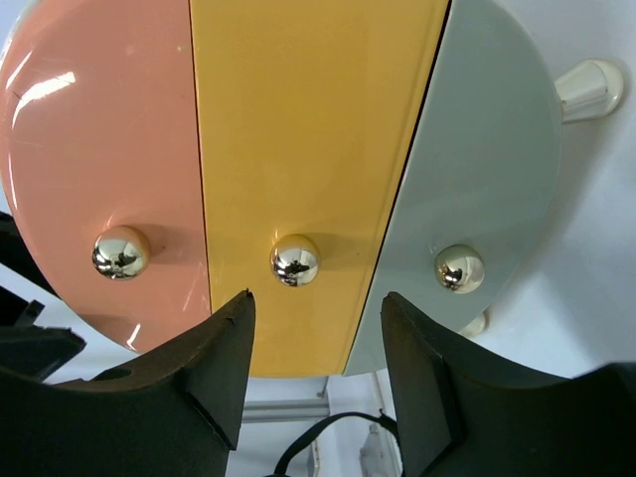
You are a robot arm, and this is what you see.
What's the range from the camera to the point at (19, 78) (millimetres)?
127 millimeters
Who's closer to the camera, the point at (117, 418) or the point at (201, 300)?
The point at (117, 418)
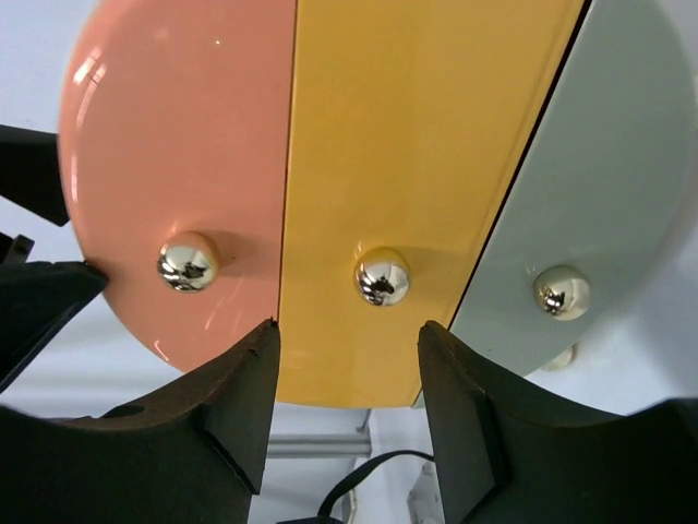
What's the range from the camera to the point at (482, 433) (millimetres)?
77 millimeters
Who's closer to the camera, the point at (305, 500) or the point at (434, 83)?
The point at (434, 83)
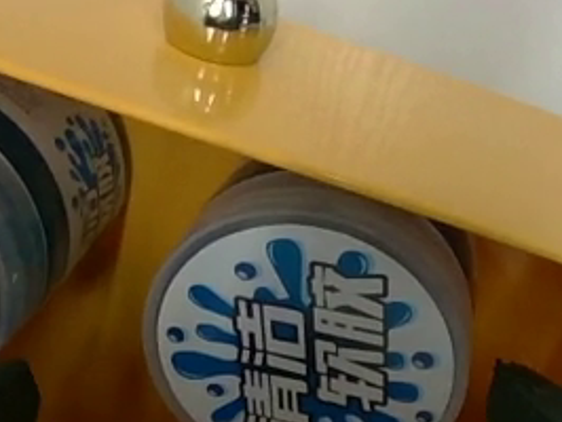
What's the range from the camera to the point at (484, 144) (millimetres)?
168 millimeters
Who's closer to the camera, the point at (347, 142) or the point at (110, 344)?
The point at (347, 142)
